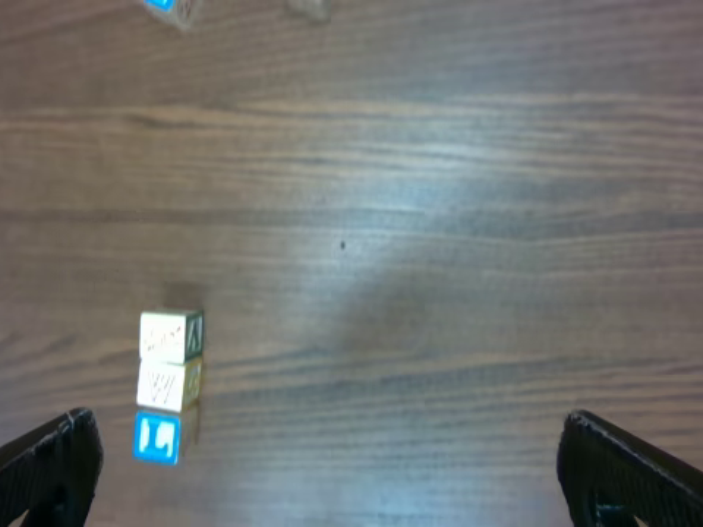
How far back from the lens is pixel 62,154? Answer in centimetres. About 33 cm
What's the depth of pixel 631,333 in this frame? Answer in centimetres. About 30 cm
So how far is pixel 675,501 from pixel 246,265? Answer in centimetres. About 28 cm
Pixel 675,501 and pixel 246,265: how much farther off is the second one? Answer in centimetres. About 25 cm
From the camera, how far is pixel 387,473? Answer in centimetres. About 32 cm
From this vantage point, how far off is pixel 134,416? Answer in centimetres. About 33 cm
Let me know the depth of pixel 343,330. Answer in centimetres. About 32 cm
